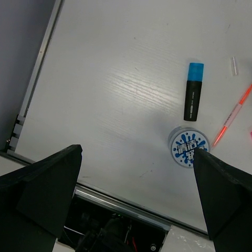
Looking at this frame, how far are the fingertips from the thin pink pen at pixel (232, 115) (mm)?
The gap is 294 mm.
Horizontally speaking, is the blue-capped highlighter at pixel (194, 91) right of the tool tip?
Yes
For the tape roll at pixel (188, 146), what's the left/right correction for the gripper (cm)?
7.4 cm right, approximately.
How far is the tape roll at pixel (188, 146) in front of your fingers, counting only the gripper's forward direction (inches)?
About 4.0 in, forward only.
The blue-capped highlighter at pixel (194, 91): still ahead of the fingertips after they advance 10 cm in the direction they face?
Yes
